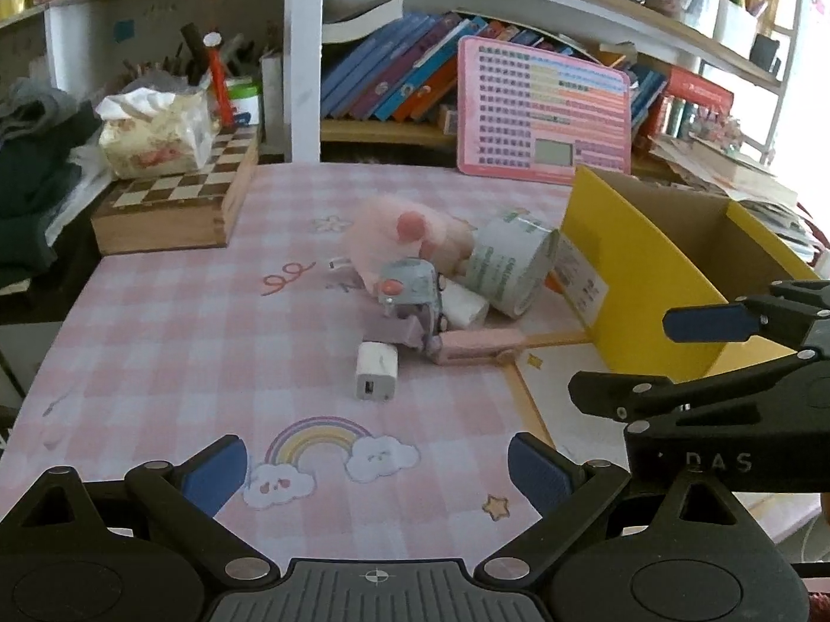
Operator: Would you mind estimating how wide the white charger is?
Robot: 2.5 cm
Operator: What's your best estimate of how long the white charger is?
Robot: 3.7 cm
Operator: Which is the more faraway one, the tape roll seen at (513, 254) or the chessboard box?
Robot: the chessboard box
Operator: Which is nearer in depth, the white charger or the pink board seen at (536, 112)?
Robot: the white charger
